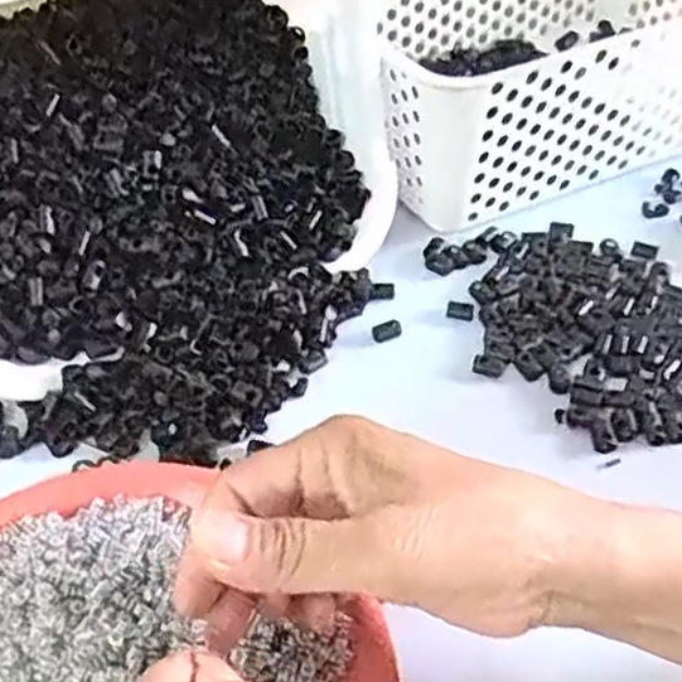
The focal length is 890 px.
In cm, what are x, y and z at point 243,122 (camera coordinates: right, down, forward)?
(-5.2, -11.7, 47.5)

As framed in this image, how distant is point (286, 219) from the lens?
1.580 ft

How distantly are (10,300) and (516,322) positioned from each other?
261 mm

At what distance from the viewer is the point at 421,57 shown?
25.97 inches

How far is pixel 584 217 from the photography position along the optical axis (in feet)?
1.791

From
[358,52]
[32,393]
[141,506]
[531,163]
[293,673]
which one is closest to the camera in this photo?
[293,673]

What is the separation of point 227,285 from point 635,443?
21.5 centimetres

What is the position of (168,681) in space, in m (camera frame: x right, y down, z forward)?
(-0.048, 0.094, 0.246)

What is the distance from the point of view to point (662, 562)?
276mm

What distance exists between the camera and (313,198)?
49.0cm

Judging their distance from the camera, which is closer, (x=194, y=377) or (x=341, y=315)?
(x=194, y=377)

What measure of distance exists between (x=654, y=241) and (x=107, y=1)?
0.337m

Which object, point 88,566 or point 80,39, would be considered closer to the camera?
point 88,566

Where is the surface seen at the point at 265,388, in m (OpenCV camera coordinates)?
(-0.038, 0.024, 0.444)

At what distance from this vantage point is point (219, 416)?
0.427 metres

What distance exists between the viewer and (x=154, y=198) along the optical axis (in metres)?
0.449

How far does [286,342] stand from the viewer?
46.1cm

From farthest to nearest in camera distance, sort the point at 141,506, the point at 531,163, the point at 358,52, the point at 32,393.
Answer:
the point at 531,163
the point at 358,52
the point at 32,393
the point at 141,506

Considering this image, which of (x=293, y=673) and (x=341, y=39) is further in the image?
(x=341, y=39)

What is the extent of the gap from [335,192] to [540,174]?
130 millimetres

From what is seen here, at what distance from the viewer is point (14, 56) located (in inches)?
17.31

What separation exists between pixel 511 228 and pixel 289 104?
15.3cm

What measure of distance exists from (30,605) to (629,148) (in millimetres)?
432
